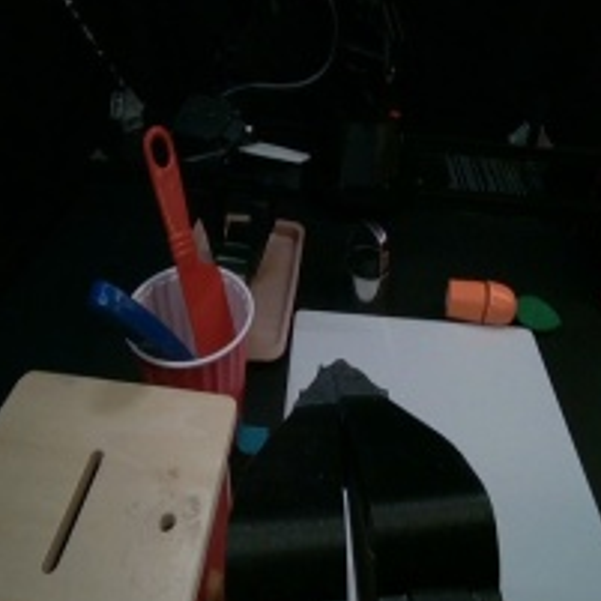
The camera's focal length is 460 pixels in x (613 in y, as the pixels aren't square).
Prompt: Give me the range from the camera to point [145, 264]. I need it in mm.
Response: 592 millimetres

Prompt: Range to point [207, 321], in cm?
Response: 37.9 centimetres

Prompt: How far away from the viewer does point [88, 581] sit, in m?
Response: 0.223 metres

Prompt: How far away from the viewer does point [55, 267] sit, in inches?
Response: 23.2 inches

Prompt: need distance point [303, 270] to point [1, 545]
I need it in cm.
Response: 39.3 centimetres

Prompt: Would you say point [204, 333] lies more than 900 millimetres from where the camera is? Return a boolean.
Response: false

